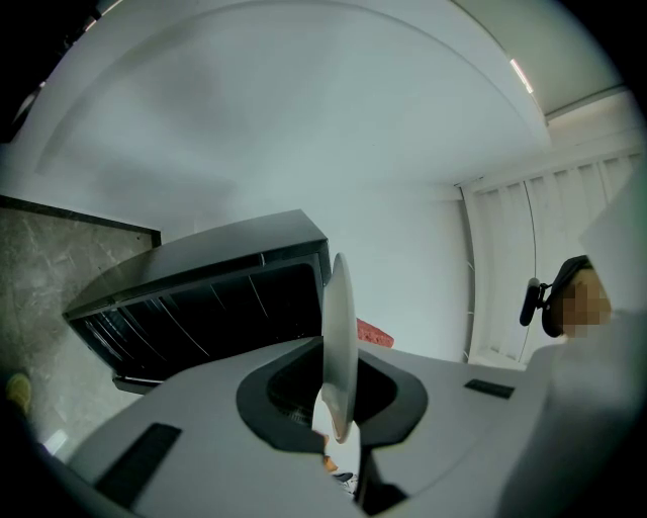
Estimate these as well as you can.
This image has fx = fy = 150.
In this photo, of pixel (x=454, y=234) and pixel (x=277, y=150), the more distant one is pixel (x=454, y=234).
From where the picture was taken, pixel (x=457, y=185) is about forty-six inches away.
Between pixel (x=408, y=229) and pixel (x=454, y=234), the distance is twenty-four inches.
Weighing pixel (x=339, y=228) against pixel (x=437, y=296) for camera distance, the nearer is pixel (x=339, y=228).
